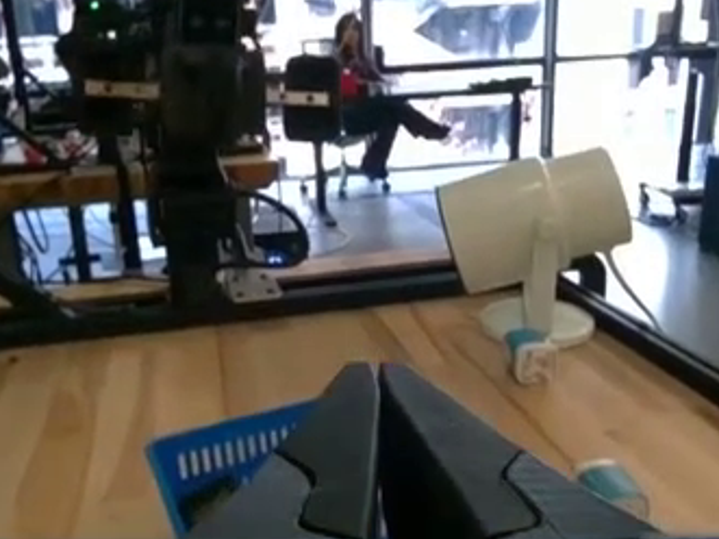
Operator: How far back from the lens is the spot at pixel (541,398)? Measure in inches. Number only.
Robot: 21.6
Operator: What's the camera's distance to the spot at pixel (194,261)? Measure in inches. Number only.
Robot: 27.5
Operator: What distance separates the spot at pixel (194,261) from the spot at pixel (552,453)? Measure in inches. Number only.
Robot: 15.3
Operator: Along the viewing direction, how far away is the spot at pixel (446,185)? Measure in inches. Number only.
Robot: 25.3
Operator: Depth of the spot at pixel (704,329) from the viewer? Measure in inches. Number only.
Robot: 108.4
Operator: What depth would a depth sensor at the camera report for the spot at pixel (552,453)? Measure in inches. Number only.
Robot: 18.9
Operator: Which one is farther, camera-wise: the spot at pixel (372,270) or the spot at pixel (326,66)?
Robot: spot at pixel (372,270)
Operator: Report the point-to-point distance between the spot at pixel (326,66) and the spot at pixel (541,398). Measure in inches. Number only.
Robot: 11.7
